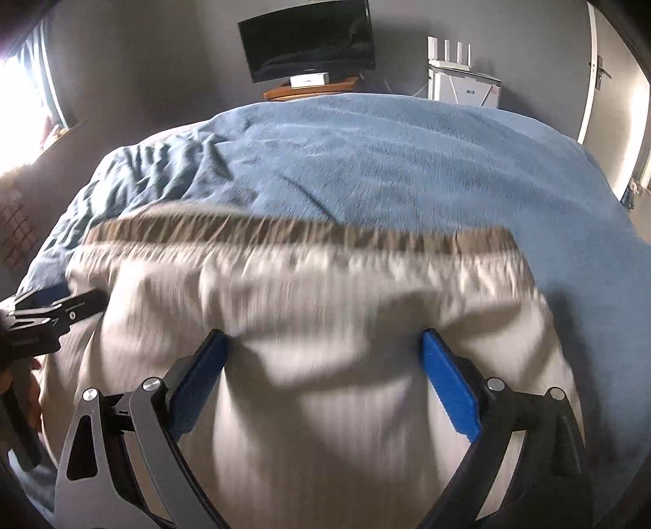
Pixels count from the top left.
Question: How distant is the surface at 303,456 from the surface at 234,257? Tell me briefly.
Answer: Looks like 11.6 centimetres.

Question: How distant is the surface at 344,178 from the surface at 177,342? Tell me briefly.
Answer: Looks like 27.9 centimetres.

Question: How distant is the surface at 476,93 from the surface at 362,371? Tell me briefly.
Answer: Looks like 140.0 centimetres.

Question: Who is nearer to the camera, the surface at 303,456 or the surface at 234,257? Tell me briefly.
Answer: I'd say the surface at 303,456.

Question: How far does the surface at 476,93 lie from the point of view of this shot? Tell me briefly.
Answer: It's 86.2 centimetres away.

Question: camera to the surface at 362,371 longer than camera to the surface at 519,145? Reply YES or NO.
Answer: NO.

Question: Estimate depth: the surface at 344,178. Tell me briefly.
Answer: Roughly 32.1 centimetres.

